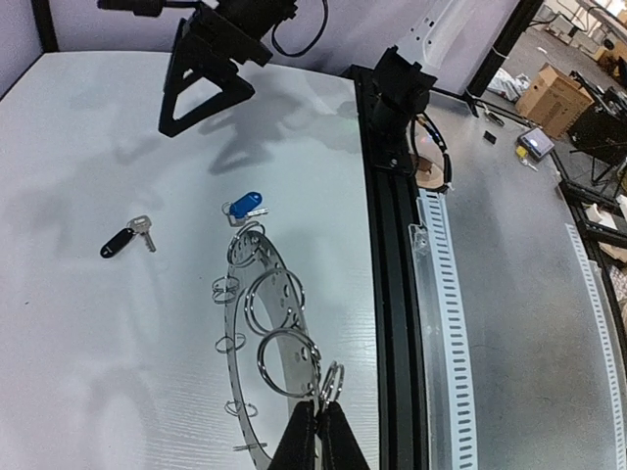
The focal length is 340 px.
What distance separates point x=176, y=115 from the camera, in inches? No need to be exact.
19 in
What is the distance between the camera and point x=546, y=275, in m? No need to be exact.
0.47 m
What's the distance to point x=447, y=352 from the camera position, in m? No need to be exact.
0.37 m
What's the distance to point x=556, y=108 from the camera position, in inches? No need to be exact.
87 in
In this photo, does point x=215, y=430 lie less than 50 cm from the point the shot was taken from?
yes
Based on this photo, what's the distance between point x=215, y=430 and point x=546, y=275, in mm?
543 mm
